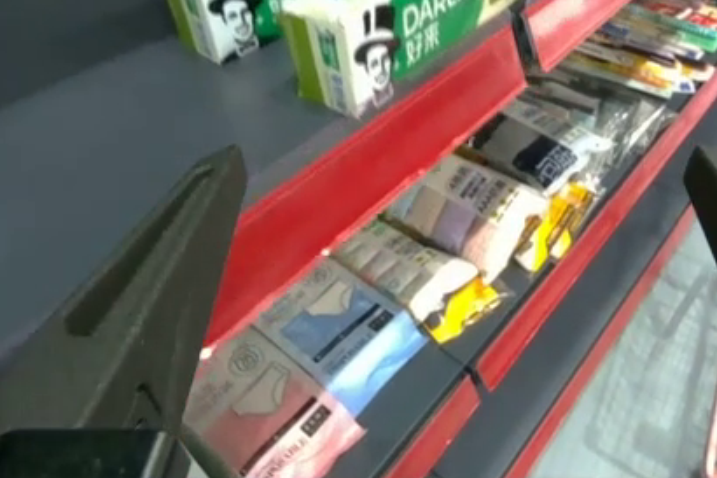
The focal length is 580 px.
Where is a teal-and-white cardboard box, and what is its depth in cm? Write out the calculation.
Location: (350, 337)
Endpoints: (306, 370), (377, 290)
Size in the image = √((377 - 306)² + (370 - 290)²) = 107 px
True size ≈ 11.5 cm
Distance from the camera = focal length · true size / size in the image = 580 · 11.5 / 107 = 62.3 cm
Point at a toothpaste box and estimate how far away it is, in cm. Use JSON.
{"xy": [385, 14], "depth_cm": 24.9}
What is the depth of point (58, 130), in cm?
28.4
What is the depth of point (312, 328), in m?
0.616
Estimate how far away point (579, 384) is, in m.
1.048
